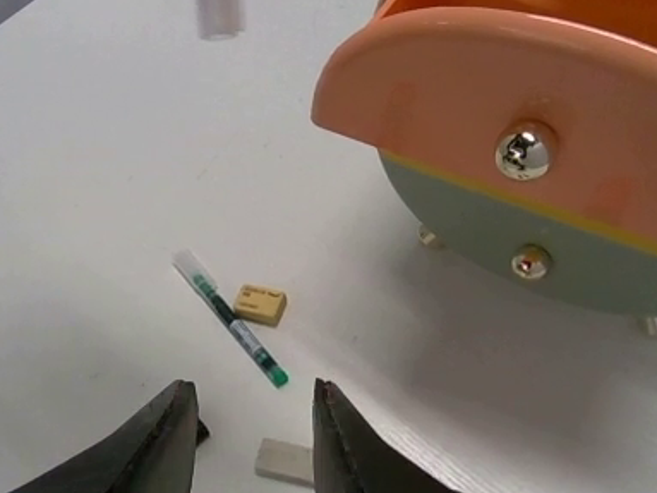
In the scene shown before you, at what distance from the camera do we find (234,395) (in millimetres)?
443

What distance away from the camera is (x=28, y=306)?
1.683 feet

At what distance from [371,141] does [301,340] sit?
0.615 feet

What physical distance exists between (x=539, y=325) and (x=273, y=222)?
0.695ft

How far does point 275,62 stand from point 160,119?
4.74 inches

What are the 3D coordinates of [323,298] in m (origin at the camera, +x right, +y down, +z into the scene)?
(-0.004, 0.037, 0.482)

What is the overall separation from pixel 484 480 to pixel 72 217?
391 millimetres

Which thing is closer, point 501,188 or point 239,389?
point 501,188

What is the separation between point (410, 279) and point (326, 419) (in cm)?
36.5

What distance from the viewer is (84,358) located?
0.48 metres

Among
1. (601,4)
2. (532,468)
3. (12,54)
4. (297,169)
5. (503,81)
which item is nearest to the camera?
(503,81)

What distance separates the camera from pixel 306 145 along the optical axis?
0.58 m

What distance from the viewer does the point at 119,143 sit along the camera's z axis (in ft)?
2.01

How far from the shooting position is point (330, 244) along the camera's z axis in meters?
0.51

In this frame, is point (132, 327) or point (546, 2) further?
point (132, 327)

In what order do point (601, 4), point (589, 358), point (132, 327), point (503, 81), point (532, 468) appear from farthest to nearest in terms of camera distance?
point (132, 327), point (589, 358), point (532, 468), point (601, 4), point (503, 81)

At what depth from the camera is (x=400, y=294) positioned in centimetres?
47.6

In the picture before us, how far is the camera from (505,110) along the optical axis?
10.34 inches

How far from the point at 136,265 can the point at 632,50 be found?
0.40 m

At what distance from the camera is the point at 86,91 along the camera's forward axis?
26.15 inches

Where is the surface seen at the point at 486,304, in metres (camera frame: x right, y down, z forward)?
(0.106, 0.040, 0.462)

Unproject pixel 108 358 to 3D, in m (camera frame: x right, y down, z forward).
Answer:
(-0.160, 0.081, 0.474)

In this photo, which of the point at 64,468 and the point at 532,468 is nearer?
the point at 64,468
